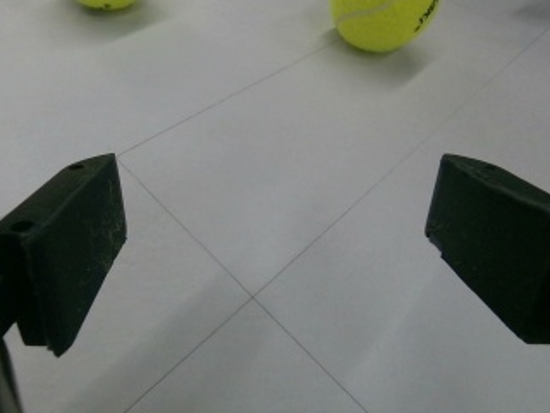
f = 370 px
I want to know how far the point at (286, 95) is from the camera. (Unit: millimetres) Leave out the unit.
203
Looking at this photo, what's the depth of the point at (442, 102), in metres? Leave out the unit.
0.225
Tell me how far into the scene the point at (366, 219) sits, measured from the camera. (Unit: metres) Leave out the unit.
0.160
